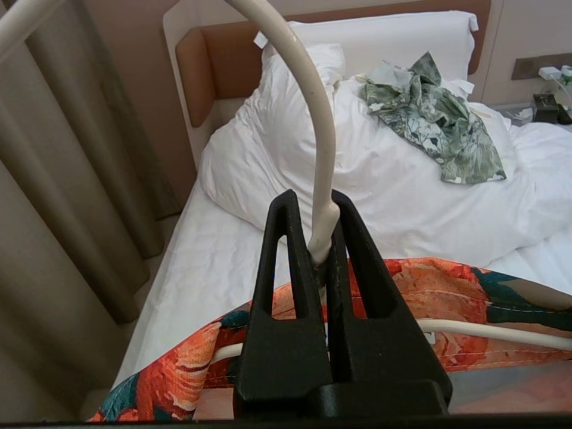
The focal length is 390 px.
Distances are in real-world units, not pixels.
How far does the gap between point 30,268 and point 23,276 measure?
29 mm

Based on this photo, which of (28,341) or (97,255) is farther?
(97,255)

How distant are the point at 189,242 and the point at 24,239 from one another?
438mm

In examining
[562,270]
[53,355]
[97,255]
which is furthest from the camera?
[97,255]

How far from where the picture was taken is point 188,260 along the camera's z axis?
1.09 m

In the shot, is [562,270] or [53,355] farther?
[53,355]

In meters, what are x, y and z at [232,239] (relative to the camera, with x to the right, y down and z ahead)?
(-0.157, 0.075, 1.145)

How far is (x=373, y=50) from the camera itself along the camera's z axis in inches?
53.54

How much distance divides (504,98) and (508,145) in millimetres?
962

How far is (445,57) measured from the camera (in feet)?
5.00

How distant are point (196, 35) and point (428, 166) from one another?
42.68 inches

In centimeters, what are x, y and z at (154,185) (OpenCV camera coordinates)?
(-70.6, -15.7, 206.6)

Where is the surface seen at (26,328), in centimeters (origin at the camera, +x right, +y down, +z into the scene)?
(-74.6, 32.7, 108.6)

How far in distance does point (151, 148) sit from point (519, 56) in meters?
1.75

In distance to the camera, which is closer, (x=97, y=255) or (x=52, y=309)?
(x=52, y=309)

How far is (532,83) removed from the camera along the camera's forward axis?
1780 mm

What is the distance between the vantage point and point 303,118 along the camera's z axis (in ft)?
3.09

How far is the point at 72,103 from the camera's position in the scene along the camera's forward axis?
152.2 centimetres

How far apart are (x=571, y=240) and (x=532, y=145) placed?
12.32 inches

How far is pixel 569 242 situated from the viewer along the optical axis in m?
1.02

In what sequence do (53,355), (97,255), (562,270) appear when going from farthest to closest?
1. (97,255)
2. (53,355)
3. (562,270)

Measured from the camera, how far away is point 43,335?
113.3cm

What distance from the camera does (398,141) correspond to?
2.975 feet
